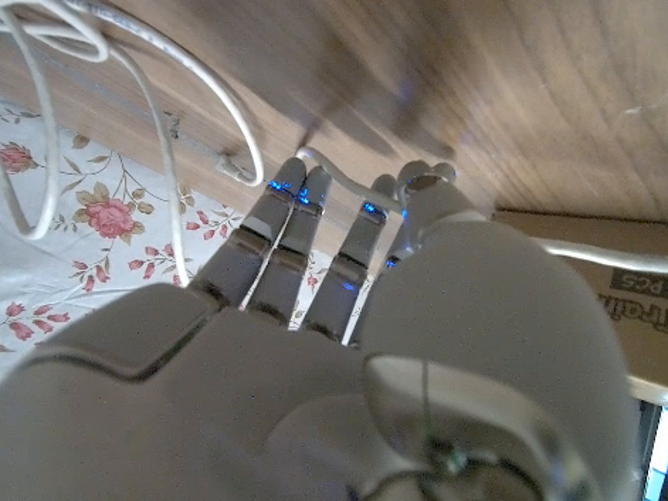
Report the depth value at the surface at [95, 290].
47.0 cm.
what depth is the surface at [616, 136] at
11.0 cm.
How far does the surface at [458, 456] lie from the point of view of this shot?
4.9 cm.
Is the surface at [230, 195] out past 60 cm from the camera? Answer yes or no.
No.
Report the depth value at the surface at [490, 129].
12.9 cm.
